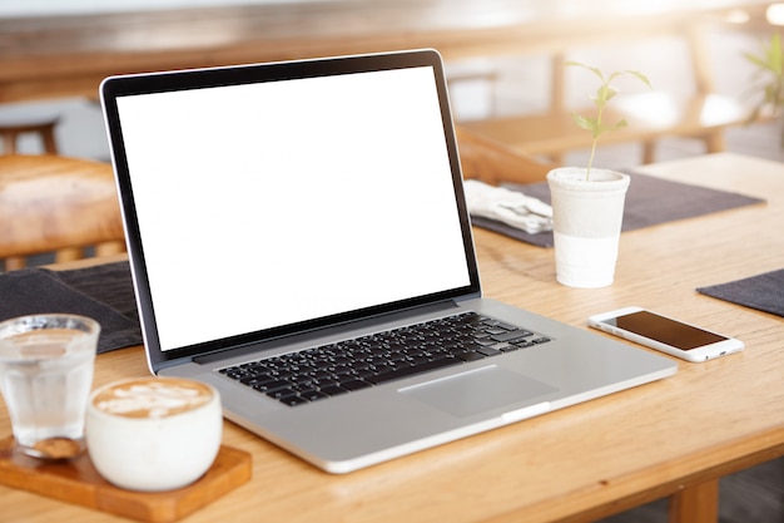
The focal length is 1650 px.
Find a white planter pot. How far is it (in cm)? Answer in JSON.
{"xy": [586, 223], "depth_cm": 143.3}
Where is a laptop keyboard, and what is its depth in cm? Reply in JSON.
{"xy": [380, 358], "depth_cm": 122.5}
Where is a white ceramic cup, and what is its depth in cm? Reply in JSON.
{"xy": [153, 432], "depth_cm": 100.7}
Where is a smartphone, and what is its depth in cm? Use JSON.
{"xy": [665, 334], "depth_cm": 129.2}
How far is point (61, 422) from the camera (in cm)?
108.0
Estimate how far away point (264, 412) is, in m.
1.131
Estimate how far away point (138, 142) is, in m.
1.231
